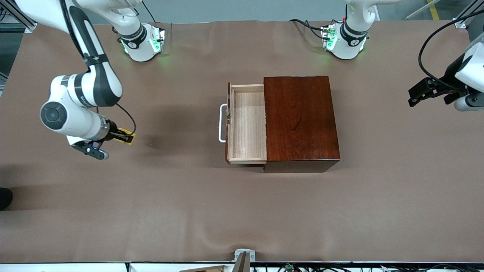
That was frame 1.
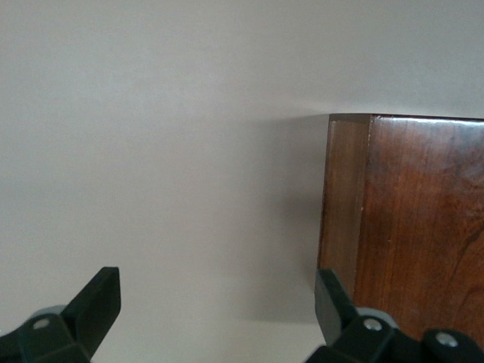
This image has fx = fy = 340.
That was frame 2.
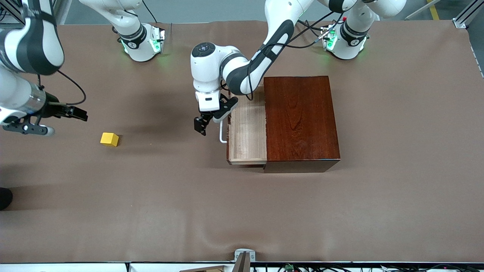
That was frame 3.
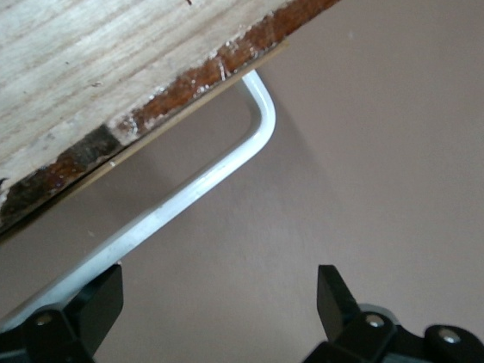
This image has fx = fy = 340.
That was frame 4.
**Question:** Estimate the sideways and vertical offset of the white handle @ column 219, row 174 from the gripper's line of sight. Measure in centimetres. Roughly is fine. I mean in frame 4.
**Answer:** right: 0 cm, up: 6 cm

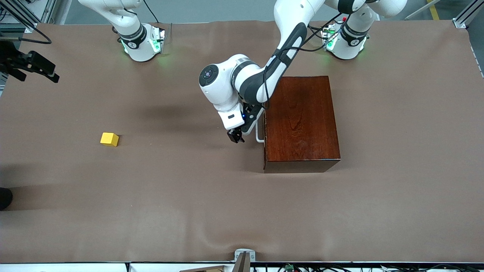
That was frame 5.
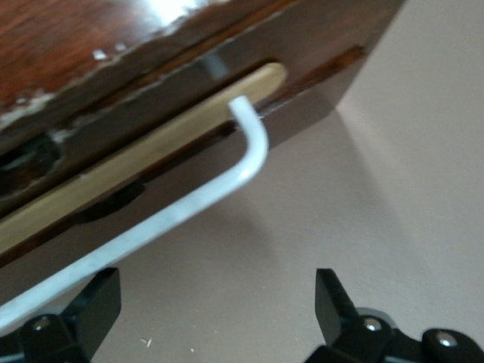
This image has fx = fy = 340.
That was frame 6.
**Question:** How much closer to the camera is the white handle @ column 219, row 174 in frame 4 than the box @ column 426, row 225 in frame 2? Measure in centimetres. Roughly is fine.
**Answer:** 25 cm

